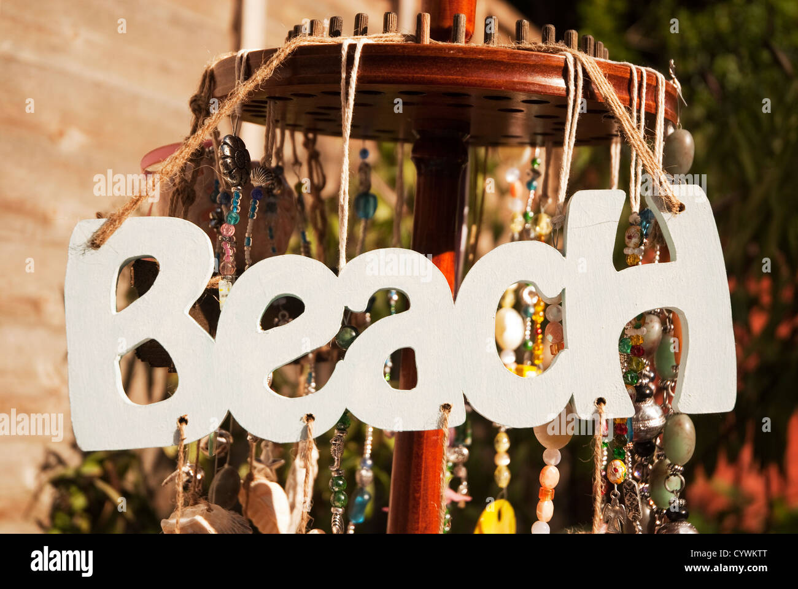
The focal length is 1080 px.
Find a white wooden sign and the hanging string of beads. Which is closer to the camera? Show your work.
White wooden sign: pixel (419, 329), depth ≈ 46.6 cm
Hanging string of beads: pixel (337, 475), depth ≈ 53.1 cm
Comparison: 46.6 < 53.1
Answer: white wooden sign
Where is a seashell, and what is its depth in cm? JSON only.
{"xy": [206, 521], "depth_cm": 51.5}
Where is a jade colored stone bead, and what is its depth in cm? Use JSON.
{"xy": [679, 438], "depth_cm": 51.1}
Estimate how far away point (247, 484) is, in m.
0.596
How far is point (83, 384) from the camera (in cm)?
45.8
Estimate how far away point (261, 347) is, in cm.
46.5
